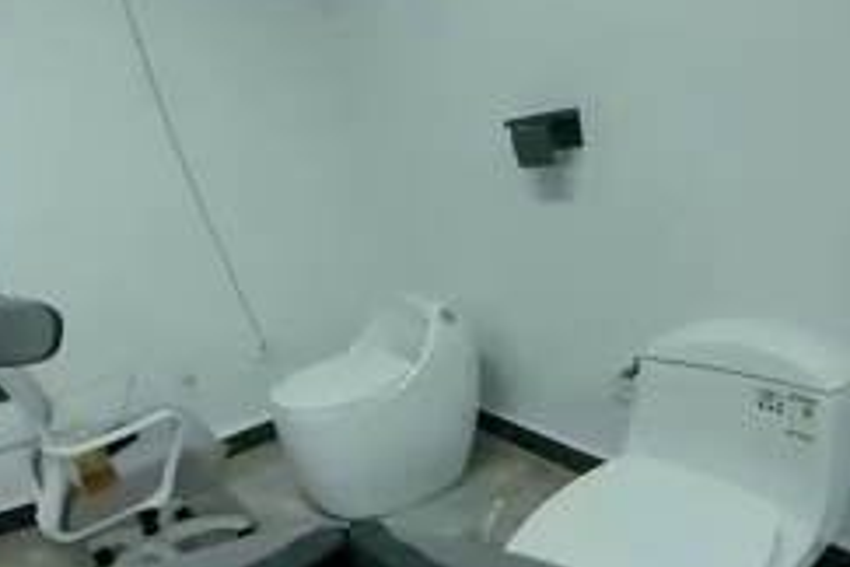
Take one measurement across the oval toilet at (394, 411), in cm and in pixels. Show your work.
Physical size ≈ 67.6 cm
Edge pixels: (295, 482), (478, 353)
Size in the image = √((478 - 295)² + (482 - 353)²) = 224 px
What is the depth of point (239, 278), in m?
2.06
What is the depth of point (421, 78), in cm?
176.0
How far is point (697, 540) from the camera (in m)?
0.66
